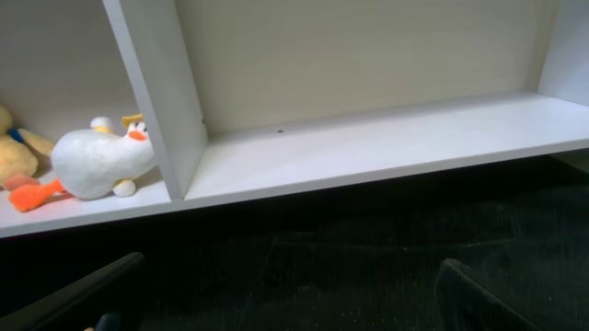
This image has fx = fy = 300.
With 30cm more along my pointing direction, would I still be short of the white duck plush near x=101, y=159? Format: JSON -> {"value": false}
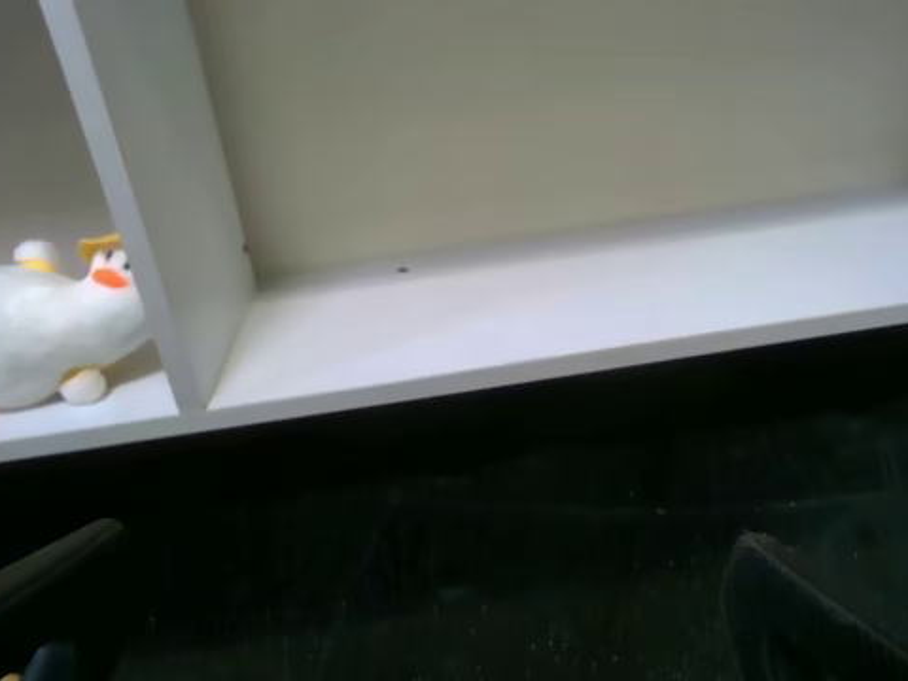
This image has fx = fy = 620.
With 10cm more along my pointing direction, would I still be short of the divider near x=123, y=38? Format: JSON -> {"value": true}
